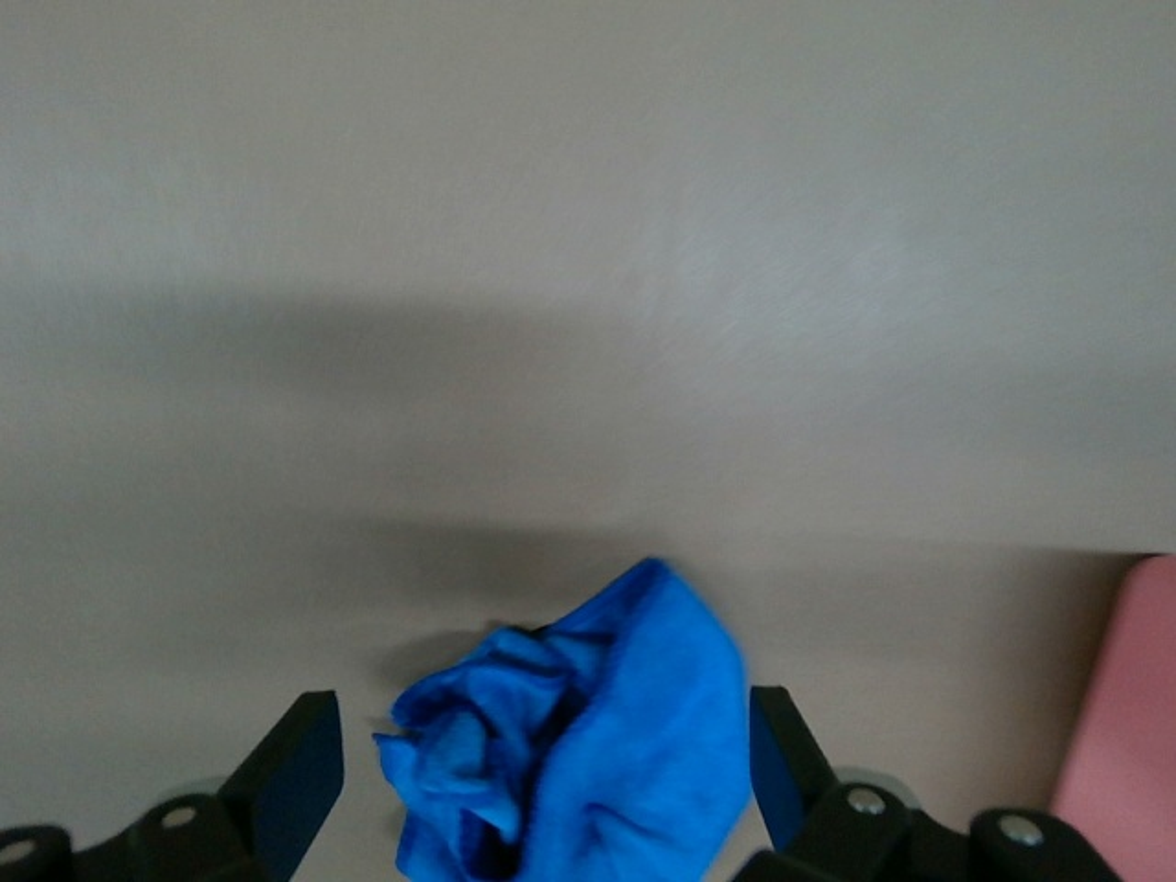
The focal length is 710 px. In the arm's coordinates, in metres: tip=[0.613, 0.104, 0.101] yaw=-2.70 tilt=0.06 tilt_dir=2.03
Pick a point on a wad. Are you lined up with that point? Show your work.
Wad: pixel (579, 745)
Where the gripper would land: (560, 552)
Error right in the image ≈ 0.006 m
Error up in the image ≈ -0.060 m
Image right, in the arm's axes = (cos(yaw), sin(yaw)) = (cos(-2.70), sin(-2.70)) = (-0.904, -0.427)
Image up, in the arm's axes = (-sin(yaw), cos(yaw)) = (0.427, -0.904)
Move = error right · image right + error up · image up = 0.006 · (-0.904, -0.427) + (-0.060) · (0.427, -0.904) = (-0.031, 0.052) m
Goal = tip + move = (0.613, 0.104) + (-0.031, 0.052) = (0.582, 0.156) m
Distance to move = √((-0.031)² + 0.052²) = 0.061 m
Lined up (within 0.02 m)? 0.061 ≥ 0.02, so no
